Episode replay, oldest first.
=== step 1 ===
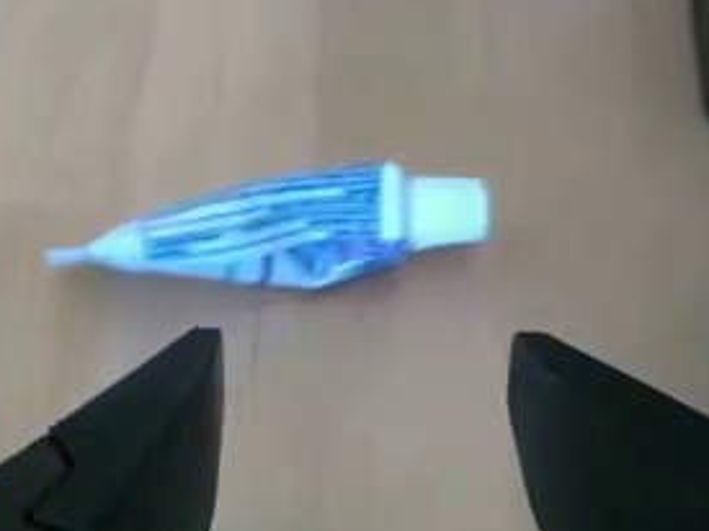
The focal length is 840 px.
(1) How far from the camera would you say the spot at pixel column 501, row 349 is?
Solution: Approximately 19.8 centimetres
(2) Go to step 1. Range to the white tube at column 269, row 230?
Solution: Approximately 18.4 centimetres
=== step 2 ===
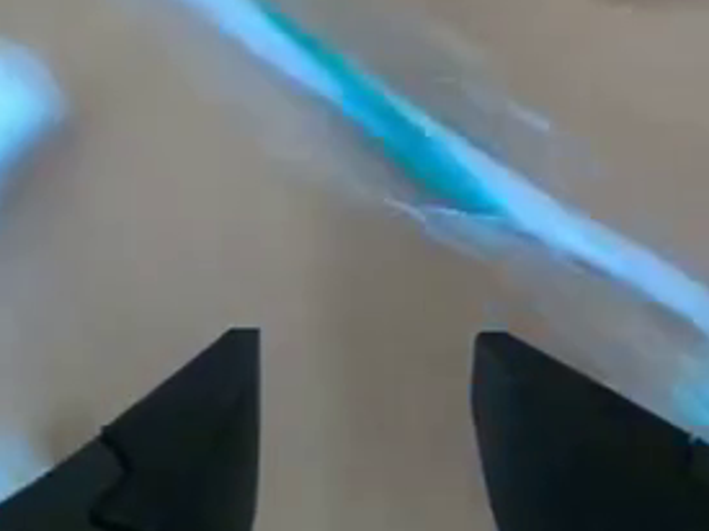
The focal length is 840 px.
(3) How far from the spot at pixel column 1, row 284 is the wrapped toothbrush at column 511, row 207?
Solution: Approximately 9.2 centimetres
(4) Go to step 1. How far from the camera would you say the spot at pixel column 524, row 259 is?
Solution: Approximately 20.8 centimetres
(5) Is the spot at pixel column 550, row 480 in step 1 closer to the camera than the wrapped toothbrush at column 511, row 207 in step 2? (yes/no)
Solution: Yes
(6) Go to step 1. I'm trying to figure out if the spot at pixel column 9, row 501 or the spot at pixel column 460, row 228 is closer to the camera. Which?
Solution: The spot at pixel column 9, row 501
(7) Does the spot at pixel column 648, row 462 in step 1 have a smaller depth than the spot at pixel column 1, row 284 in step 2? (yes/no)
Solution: Yes
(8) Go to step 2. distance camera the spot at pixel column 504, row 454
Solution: Approximately 9.7 centimetres
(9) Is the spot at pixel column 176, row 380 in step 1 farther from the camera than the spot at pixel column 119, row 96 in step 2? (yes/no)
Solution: No
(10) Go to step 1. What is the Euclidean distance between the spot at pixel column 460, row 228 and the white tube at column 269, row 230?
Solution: Approximately 4.4 centimetres
